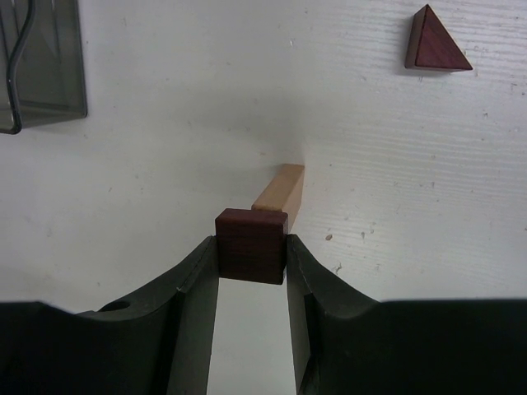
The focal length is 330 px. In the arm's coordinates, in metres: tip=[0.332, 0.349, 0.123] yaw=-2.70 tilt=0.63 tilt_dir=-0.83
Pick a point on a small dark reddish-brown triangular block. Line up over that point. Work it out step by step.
Small dark reddish-brown triangular block: pixel (432, 49)
Spot straight below the gripper: (253, 241)
Error right in the picture ≈ 0.081 m
Error up in the picture ≈ 0.088 m
Picture right, in the arm's axes = (cos(yaw), sin(yaw)) = (cos(-2.70), sin(-2.70)) = (-0.904, -0.427)
Picture up, in the arm's axes = (-sin(yaw), cos(yaw)) = (0.427, -0.904)
Move = error right × picture right + error up × picture up = 0.081 × (-0.904, -0.427) + 0.088 × (0.427, -0.904) = (-0.036, -0.114) m
New position = tip + move = (0.332, 0.349) + (-0.036, -0.114) = (0.296, 0.235) m
Distance to move = √((-0.036)² + (-0.114)²) = 0.120 m
Lined up before moving (within 0.02 m)? 0.120 ≥ 0.02, so no
